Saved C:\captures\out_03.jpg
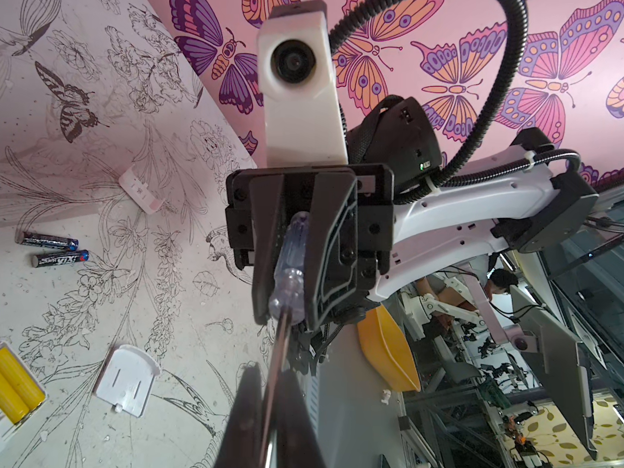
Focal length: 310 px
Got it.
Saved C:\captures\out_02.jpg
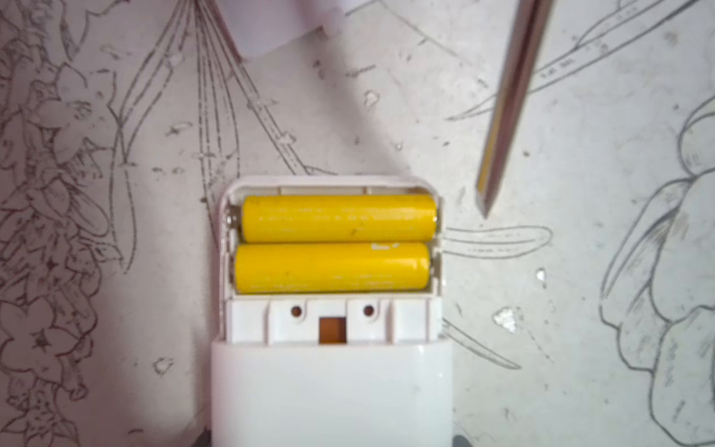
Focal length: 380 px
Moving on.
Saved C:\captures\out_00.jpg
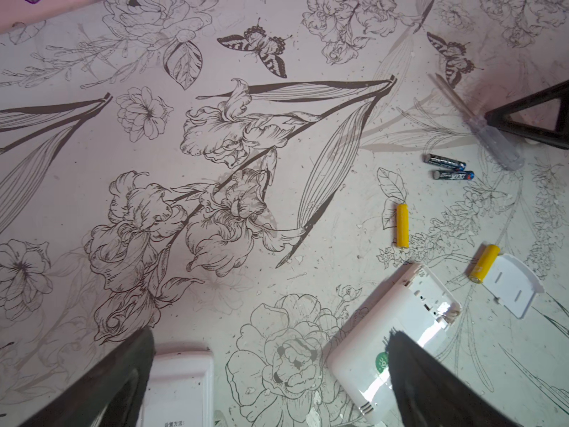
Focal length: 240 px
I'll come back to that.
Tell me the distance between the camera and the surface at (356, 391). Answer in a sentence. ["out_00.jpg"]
From the lens, the surface at (356, 391) is about 7.8 in away.
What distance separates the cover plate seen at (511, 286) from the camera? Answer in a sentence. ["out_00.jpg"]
The depth of the cover plate seen at (511, 286) is 10.2 in.
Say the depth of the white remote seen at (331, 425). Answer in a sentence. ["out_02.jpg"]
The z-distance from the camera to the white remote seen at (331, 425) is 3.1 in.
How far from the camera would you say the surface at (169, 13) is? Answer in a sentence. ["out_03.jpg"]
From the look of it, the surface at (169, 13) is 23.8 in from the camera.
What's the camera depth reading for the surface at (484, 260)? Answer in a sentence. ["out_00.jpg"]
The camera sees the surface at (484, 260) at a depth of 10.1 in.
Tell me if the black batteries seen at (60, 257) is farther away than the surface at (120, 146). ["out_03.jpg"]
no
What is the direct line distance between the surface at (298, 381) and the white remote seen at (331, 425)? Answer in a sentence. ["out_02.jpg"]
The estimated distance from the white remote seen at (331, 425) to the surface at (298, 381) is 0.4 in.
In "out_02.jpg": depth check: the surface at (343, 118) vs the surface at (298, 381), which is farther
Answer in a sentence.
Between the surface at (298, 381) and the surface at (343, 118), the one that lies farther from the camera is the surface at (343, 118).
